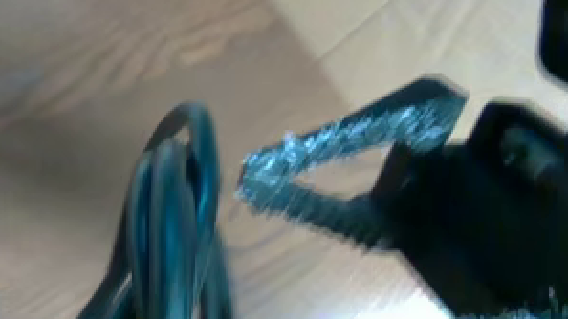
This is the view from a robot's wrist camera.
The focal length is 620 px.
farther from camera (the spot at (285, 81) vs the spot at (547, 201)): The spot at (285, 81).
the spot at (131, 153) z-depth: 61.0 cm.
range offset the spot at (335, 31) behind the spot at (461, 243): 72.5 cm.
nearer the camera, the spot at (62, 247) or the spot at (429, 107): The spot at (429, 107).
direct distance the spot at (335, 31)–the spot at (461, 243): 75.7 cm.
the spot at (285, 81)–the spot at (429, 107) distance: 67.3 cm.
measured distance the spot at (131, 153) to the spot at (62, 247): 13.9 cm.
